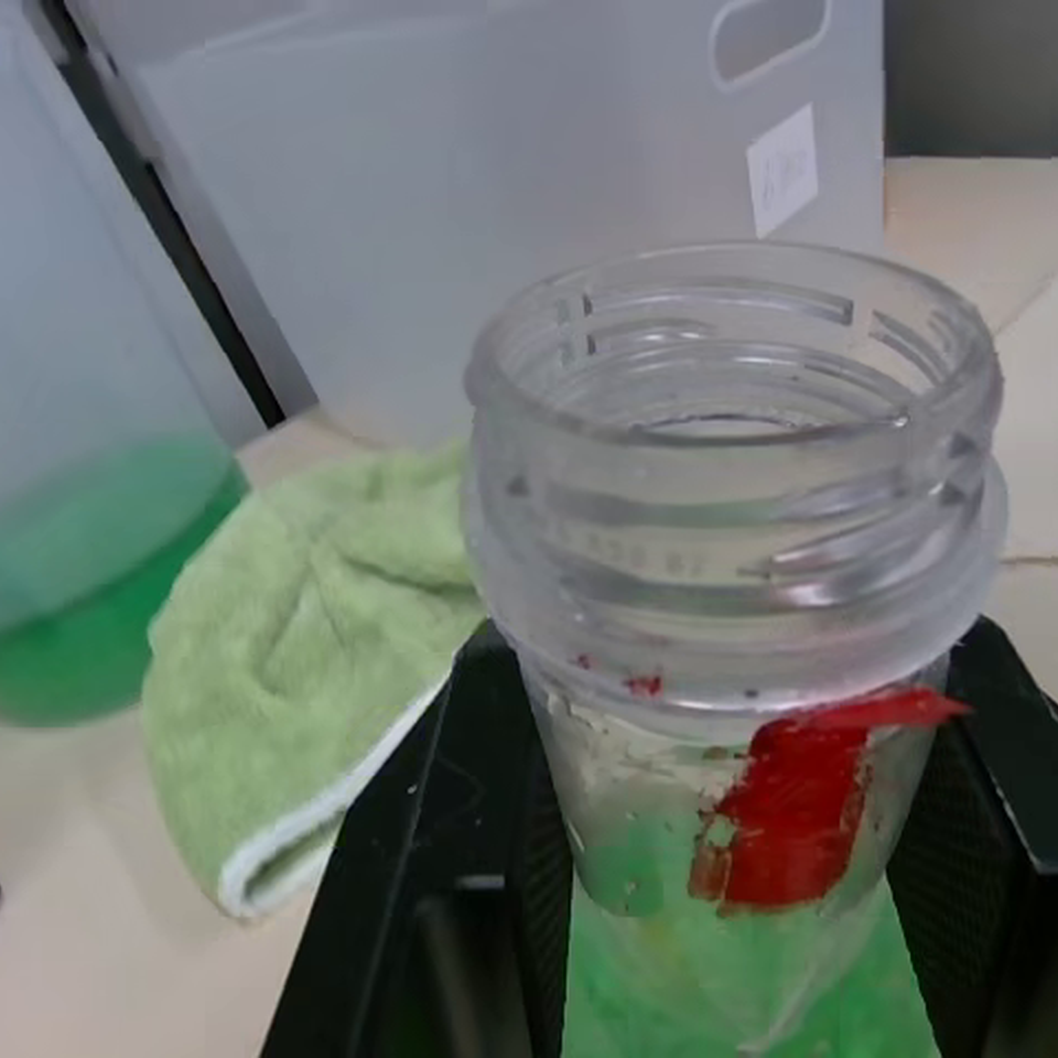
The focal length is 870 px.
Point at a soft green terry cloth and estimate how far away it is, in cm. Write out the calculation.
Pixel: (307, 638)
Endpoints: (175, 841), (423, 455)
Size in pixels = √((423 − 175)² + (841 − 455)²) = 459 px
True size ≈ 19.7 cm
Distance = focal length × true size ÷ size in pixels = 870 × 19.7 ÷ 459 = 37.3 cm
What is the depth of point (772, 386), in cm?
7.5
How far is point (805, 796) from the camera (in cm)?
6.1
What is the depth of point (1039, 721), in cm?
6.4
